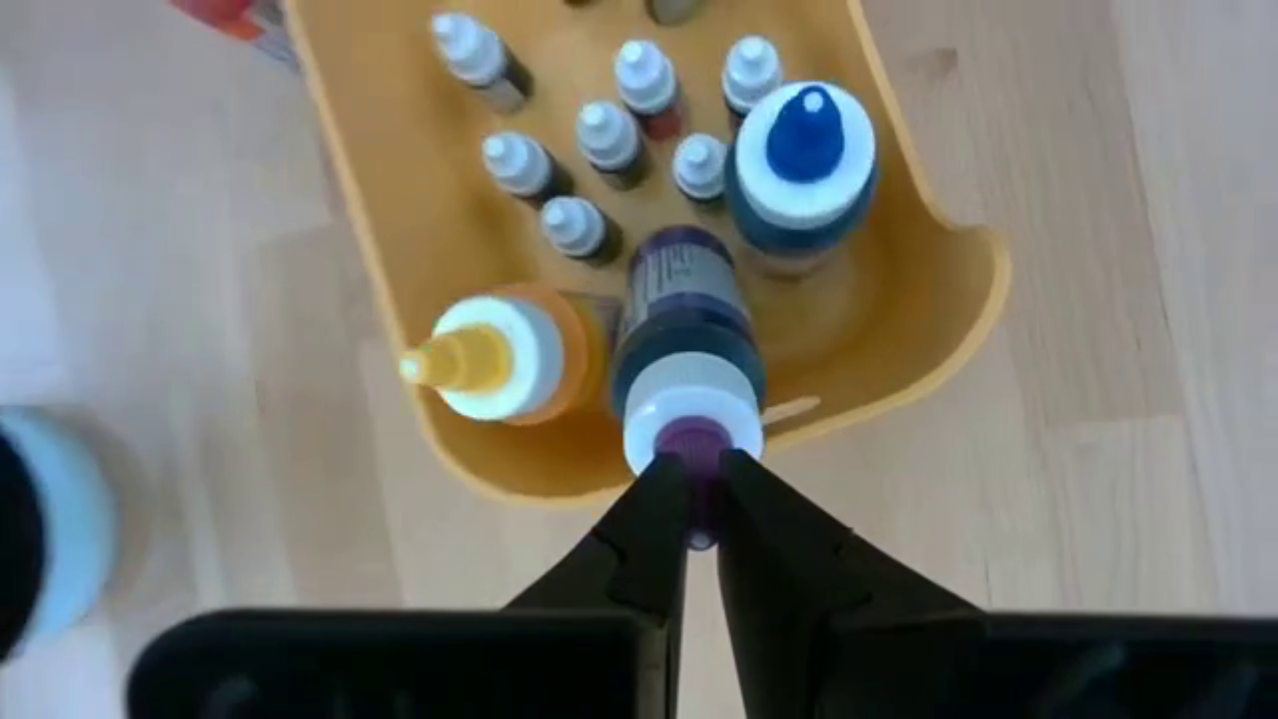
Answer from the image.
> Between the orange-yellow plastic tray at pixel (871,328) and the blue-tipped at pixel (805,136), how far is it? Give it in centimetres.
10 cm.
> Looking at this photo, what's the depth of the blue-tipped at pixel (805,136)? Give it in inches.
5 in.
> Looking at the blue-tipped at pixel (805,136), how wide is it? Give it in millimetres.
14 mm.
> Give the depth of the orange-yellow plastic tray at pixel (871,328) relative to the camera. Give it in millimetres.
205 mm.
